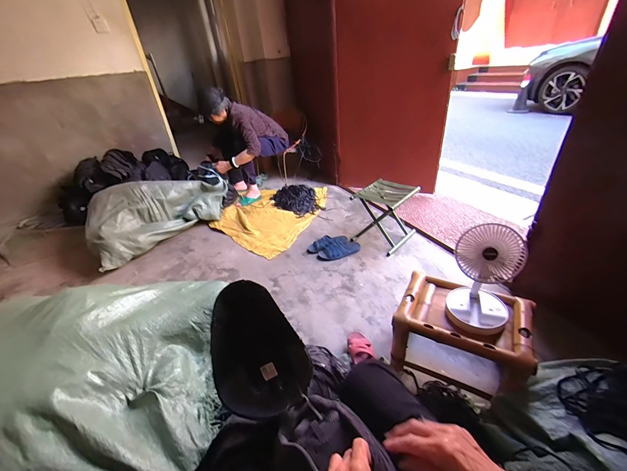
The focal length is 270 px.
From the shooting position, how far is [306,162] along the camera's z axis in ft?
8.043

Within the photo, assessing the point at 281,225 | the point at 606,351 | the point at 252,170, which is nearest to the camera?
the point at 606,351

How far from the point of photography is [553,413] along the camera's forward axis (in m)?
0.665

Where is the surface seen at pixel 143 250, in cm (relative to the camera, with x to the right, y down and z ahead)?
(-106.8, 9.6, 172.7)

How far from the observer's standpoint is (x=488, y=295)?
85.4cm

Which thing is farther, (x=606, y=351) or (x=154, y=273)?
(x=154, y=273)

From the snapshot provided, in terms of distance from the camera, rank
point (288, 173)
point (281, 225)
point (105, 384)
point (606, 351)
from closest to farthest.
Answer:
point (105, 384) → point (606, 351) → point (281, 225) → point (288, 173)

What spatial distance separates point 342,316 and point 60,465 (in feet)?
2.999

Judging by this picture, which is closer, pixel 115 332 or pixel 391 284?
pixel 115 332

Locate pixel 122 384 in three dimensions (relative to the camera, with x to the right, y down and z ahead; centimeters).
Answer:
(-51.4, 40.1, 74.0)

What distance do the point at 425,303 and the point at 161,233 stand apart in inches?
65.82

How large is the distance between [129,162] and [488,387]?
9.242ft

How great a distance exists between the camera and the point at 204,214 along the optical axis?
1955mm

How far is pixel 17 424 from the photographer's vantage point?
0.611m

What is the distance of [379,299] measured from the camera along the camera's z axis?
4.108 ft

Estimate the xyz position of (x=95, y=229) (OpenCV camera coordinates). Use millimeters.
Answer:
(-1305, -37, 1645)

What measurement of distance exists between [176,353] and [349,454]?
66.6 cm

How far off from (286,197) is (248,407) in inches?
71.29

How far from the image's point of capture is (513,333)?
773mm

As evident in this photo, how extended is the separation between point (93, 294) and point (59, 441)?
381 millimetres

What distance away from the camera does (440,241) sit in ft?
5.230

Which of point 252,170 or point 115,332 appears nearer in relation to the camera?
point 115,332

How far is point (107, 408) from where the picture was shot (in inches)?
27.29
